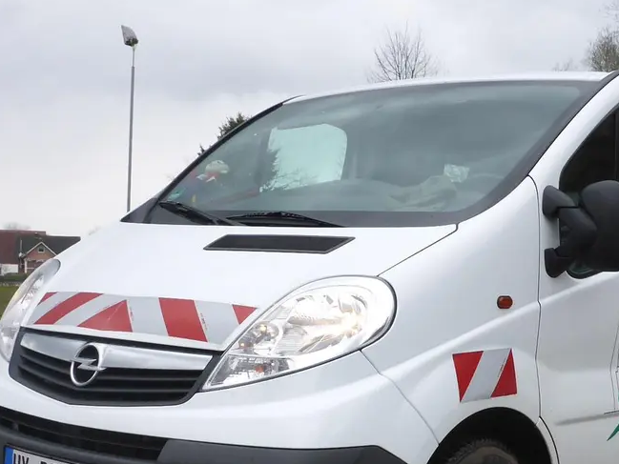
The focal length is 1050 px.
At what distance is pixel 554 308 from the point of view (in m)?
3.52

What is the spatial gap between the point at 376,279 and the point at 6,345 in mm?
1423

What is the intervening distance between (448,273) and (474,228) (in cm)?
22

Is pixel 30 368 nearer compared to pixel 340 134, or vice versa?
pixel 30 368

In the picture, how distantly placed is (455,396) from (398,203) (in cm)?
82

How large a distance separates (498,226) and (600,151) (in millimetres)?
812

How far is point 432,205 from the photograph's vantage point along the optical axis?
3.57 m

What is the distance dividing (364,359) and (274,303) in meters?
0.32

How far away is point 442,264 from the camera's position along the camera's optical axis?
3.19m

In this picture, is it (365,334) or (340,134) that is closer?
(365,334)

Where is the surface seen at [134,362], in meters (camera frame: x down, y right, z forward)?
(0.39, -0.51, 3.12)

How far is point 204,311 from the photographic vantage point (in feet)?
10.3

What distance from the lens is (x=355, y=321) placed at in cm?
302

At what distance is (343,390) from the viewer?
2934mm

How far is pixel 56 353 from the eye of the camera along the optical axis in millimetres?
3371

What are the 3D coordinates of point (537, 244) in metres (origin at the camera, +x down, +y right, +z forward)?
(0.04, 0.77, 3.49)

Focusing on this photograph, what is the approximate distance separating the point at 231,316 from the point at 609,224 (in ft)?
4.30

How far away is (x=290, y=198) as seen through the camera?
3942 millimetres

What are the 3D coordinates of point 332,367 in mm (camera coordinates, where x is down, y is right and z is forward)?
(384, 67, 2958)

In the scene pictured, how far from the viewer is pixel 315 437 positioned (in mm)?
2854
